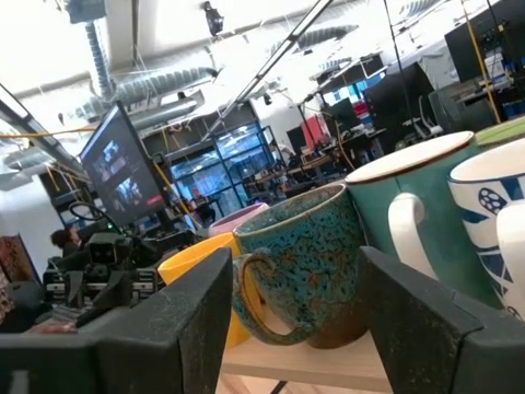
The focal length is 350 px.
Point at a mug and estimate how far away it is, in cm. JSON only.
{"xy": [301, 240], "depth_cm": 24.9}
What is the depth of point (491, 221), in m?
0.18
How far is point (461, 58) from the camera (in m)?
2.83
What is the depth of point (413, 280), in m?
0.08
